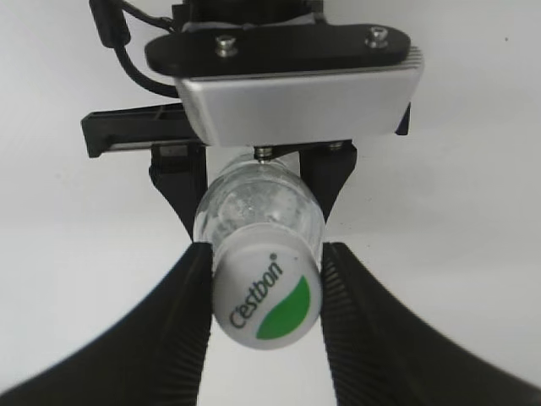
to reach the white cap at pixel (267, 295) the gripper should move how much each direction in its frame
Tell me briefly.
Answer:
The move is 0.1 cm to the left, 0.2 cm down and 0.7 cm back.
